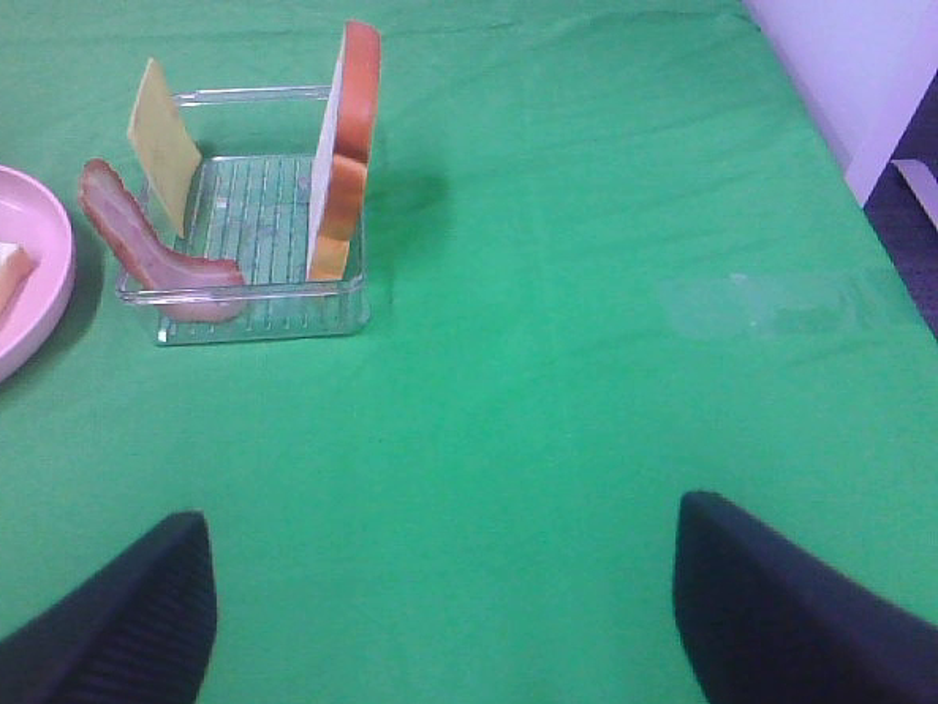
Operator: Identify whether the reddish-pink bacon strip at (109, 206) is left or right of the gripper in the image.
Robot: Left.
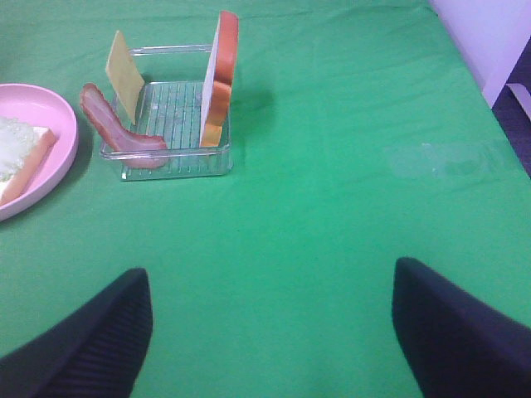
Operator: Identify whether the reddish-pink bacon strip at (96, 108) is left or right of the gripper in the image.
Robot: Left.
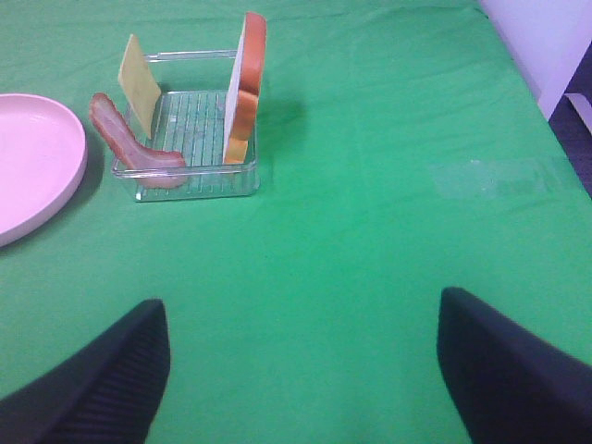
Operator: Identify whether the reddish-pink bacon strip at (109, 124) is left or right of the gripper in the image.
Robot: Left.
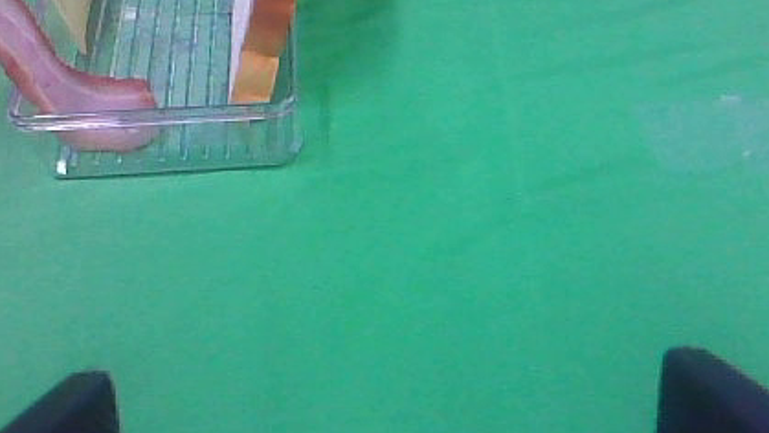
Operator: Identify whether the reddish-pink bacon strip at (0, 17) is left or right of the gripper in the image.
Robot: Left.
